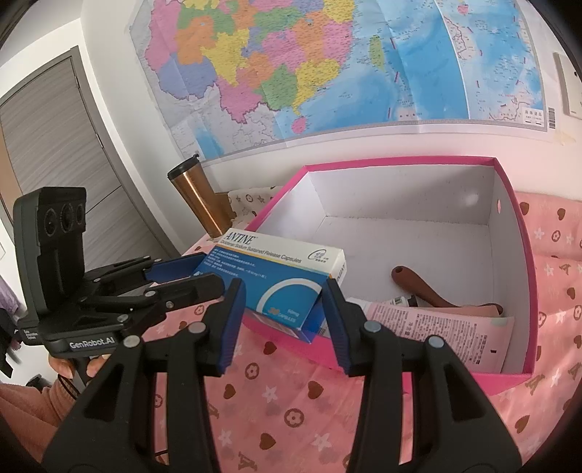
The depth of the spot at pixel (260, 58) is 30 cm.
The spot at pixel (443, 311) is at a depth of 15 cm.
Of the two, the spot at pixel (408, 325) and the spot at pixel (416, 97), the farther is the spot at pixel (416, 97).
The camera is separated from the spot at pixel (314, 94) by 30 cm.
The distance from the camera to the spot at pixel (157, 172) is 95 cm.
The depth of the spot at pixel (257, 76) is 33 cm.
